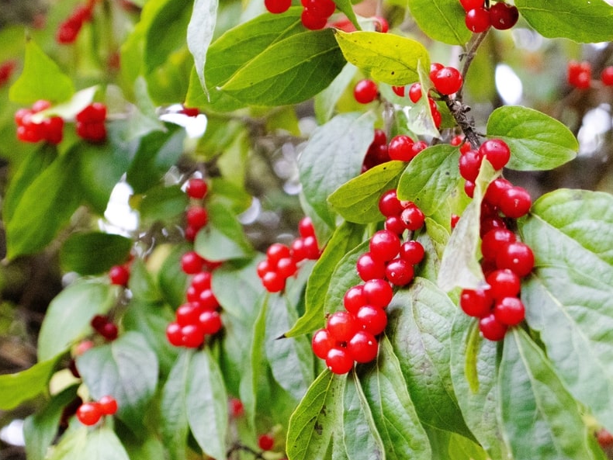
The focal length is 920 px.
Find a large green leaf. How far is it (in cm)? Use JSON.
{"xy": [426, 352], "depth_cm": 24.5}
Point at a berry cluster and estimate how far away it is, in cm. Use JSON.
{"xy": [496, 245], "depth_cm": 22.7}
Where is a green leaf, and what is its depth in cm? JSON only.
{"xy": [483, 389], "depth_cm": 22.7}
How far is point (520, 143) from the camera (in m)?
0.25
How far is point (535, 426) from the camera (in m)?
0.21
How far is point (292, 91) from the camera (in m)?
0.30
